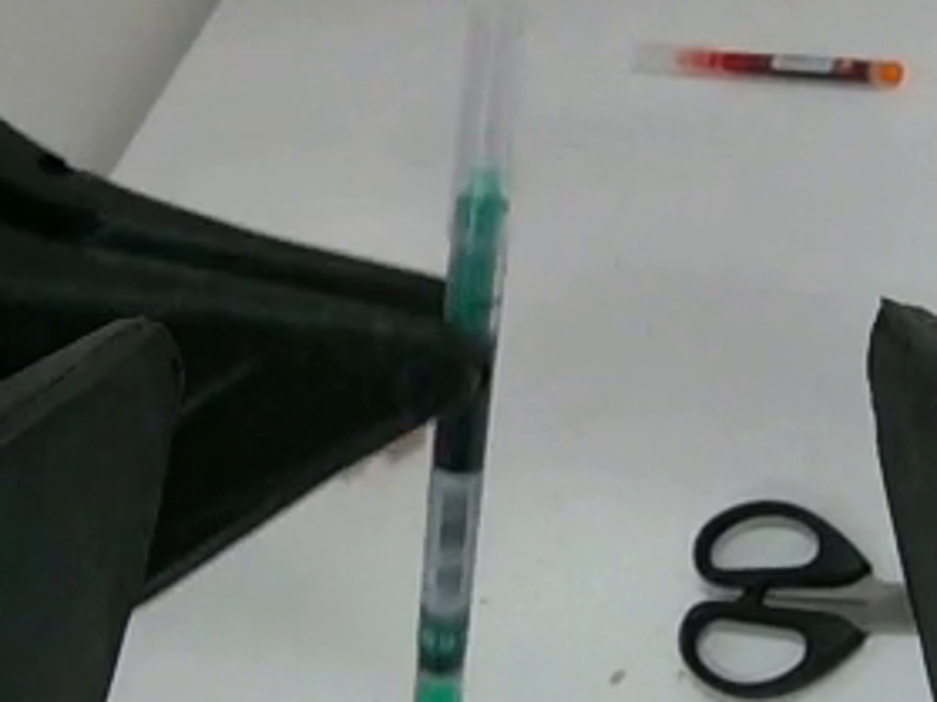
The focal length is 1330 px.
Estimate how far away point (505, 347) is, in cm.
56.9
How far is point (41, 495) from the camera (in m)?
0.111
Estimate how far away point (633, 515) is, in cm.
48.3
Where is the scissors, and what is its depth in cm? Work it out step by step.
Pixel: (824, 599)
Endpoints: (679, 645), (857, 550)
Apparent size = sqrt((857 - 679)^2 + (645 - 550)^2) = 202 px
Real size: about 6.7 cm
Distance = focal length * real size / apparent size = 1330 * 6.7 / 202 = 44.1 cm
